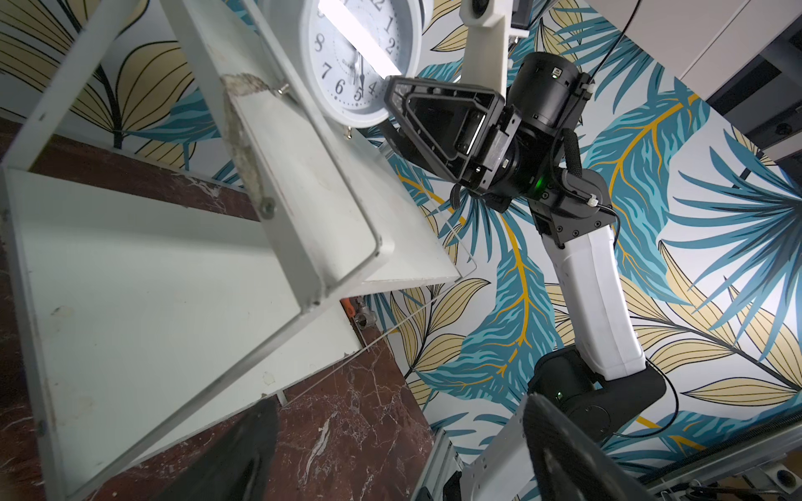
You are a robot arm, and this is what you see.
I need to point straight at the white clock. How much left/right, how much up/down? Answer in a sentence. Shift it 32 mm left and 97 mm up.
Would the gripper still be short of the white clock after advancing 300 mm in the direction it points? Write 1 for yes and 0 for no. 0
